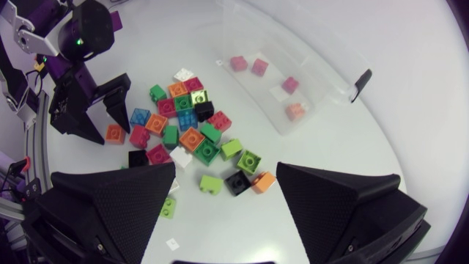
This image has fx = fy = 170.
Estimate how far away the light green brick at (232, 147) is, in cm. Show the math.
Actual size ≈ 3.4 cm
Edge pixels: (221, 153), (240, 144)
Apparent size = √((240 − 221)² + (153 − 144)²) = 21 px
Distance = focal length × actual size / apparent size = 170 × 3.4 / 21 = 27.5 cm
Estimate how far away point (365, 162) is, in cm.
32.2
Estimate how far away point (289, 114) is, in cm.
26.8
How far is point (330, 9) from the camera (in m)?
0.382
